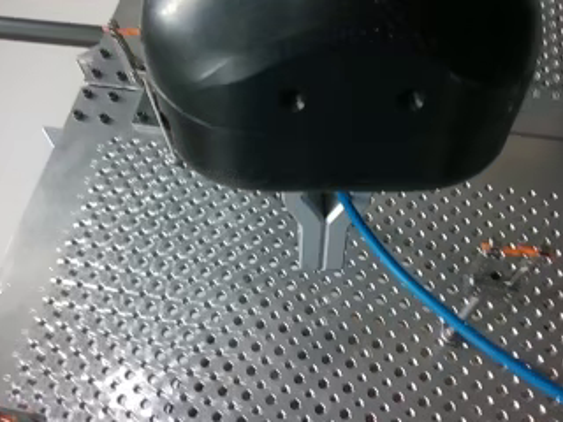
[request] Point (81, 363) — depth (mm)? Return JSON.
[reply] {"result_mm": 443}
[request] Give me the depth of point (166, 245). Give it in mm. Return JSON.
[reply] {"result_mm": 502}
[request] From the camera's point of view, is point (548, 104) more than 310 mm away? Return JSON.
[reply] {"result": true}
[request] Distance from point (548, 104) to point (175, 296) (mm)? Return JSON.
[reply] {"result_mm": 427}
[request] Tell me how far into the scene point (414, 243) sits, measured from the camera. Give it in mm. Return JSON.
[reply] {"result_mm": 492}
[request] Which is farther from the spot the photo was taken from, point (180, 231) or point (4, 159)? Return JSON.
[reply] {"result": "point (4, 159)"}
